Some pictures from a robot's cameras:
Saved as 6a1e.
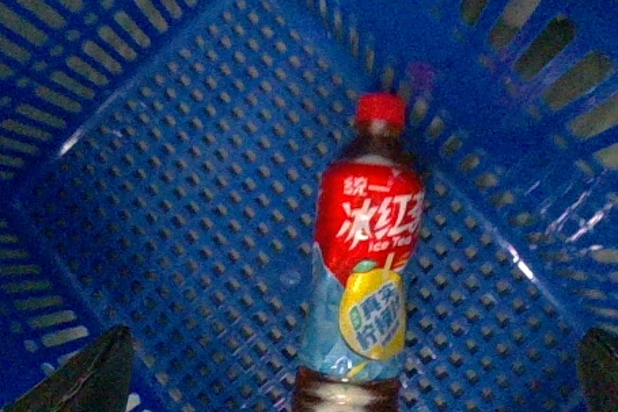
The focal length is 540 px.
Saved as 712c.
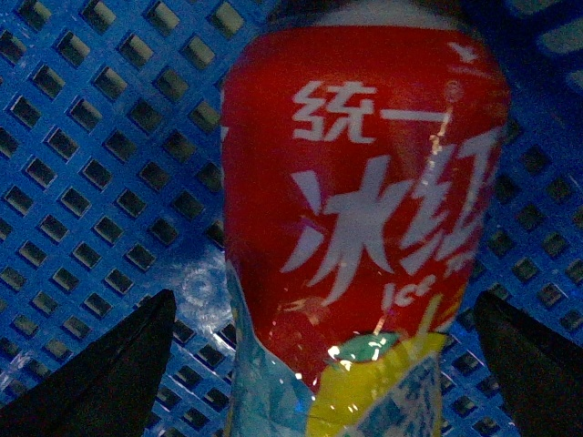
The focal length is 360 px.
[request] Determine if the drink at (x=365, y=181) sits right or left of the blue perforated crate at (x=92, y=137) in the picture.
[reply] right
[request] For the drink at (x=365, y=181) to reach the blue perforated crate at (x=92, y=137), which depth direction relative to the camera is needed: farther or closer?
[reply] farther
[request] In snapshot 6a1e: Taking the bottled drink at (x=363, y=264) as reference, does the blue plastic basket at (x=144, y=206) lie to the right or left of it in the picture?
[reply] left
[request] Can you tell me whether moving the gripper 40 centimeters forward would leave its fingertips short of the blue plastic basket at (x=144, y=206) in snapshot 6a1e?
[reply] no
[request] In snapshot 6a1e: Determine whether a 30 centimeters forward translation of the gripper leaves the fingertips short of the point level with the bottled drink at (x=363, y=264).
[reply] no
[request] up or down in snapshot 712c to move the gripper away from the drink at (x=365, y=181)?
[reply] down
